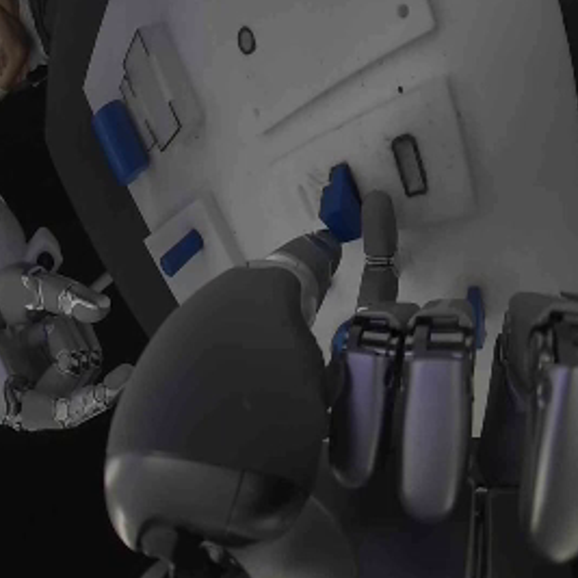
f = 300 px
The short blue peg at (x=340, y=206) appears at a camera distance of 5.1 inches.
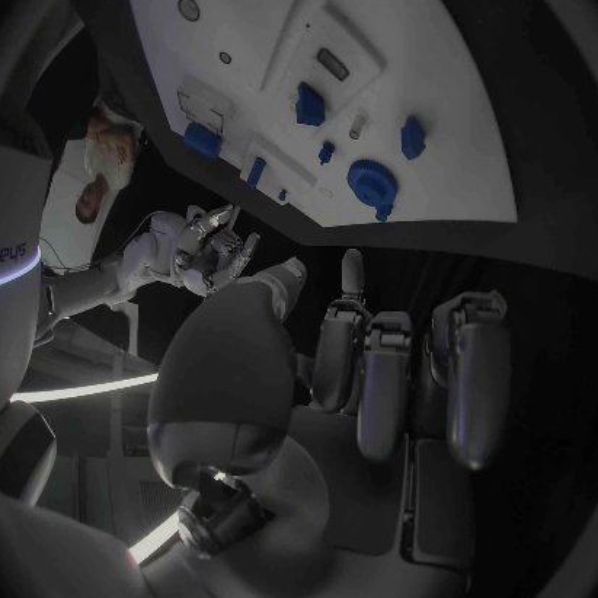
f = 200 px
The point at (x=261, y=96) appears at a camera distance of 6.4 inches.
